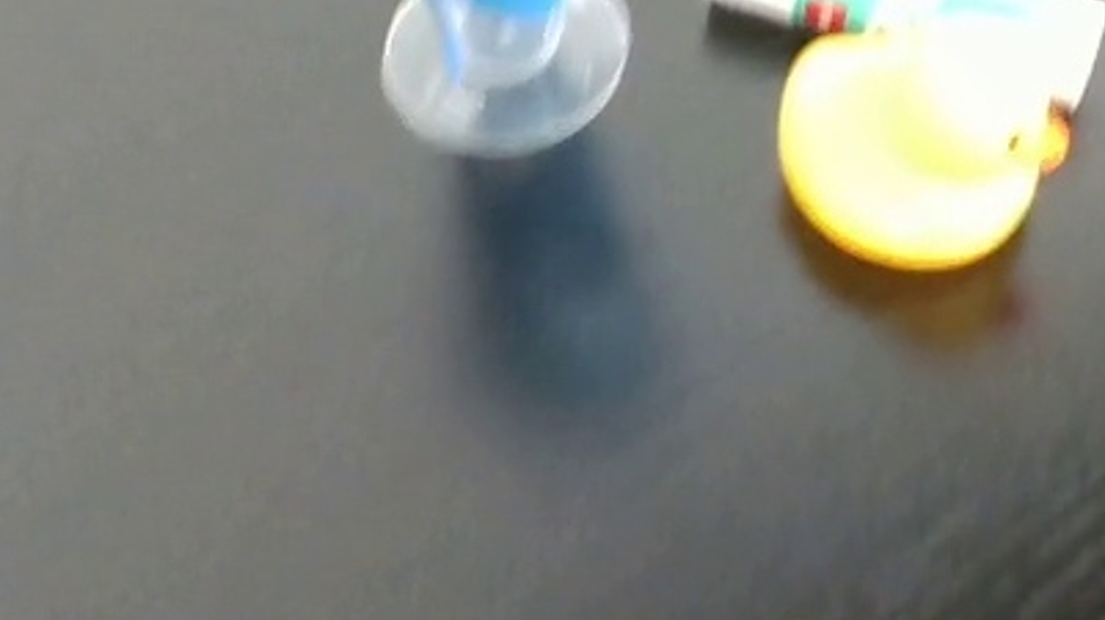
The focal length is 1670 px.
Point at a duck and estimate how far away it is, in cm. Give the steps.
Location: (916, 130)
Edge pixels: (780, 169), (1055, 126)
Apparent size = √((1055 - 780)² + (169 - 126)²) = 278 px
Physical size ≈ 5.5 cm
Distance = focal length × physical size / apparent size = 1670 × 5.5 / 278 = 33.0 cm
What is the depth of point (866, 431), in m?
0.302
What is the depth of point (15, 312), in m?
0.325
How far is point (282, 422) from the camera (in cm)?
30.8
